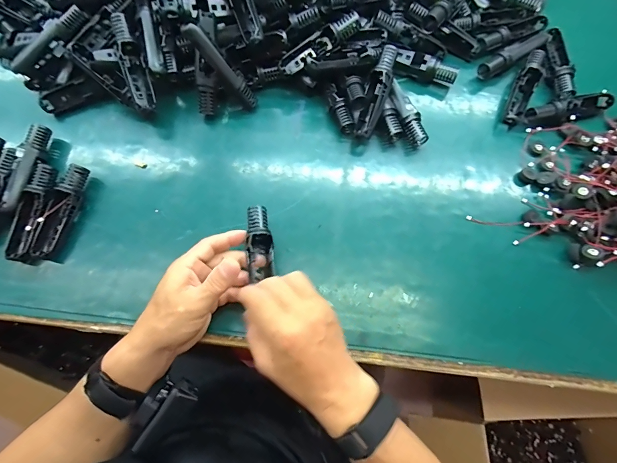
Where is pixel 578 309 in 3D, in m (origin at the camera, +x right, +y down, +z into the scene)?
(0.327, 0.095, 0.385)

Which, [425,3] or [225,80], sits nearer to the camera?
[225,80]

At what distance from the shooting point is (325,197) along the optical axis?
42.6 centimetres

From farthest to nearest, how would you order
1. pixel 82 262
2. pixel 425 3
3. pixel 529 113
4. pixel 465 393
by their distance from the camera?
pixel 465 393, pixel 425 3, pixel 529 113, pixel 82 262

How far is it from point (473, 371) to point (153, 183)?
45.9 cm

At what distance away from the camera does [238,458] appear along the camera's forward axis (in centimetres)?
33.7

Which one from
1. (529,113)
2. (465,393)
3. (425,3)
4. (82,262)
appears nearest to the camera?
(82,262)

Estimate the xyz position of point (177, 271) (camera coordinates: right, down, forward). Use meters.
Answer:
(-0.131, 0.040, 0.320)

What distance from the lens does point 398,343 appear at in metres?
0.371

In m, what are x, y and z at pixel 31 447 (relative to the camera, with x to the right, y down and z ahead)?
(-0.264, 0.206, 0.303)

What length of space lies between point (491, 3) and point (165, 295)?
637 millimetres

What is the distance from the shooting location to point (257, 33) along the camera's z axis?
397mm

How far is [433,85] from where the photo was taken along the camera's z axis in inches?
19.03

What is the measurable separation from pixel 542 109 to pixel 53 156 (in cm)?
68.5

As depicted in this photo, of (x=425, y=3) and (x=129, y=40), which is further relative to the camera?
(x=425, y=3)

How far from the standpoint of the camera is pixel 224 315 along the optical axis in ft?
1.257

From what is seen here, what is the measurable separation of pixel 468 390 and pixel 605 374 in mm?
663

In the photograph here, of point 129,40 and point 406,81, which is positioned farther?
point 406,81

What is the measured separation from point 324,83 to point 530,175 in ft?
1.015

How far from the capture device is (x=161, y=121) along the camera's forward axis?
46.3 cm

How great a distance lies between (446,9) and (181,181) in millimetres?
425

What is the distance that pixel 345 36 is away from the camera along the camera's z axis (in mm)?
427

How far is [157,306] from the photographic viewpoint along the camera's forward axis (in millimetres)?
299
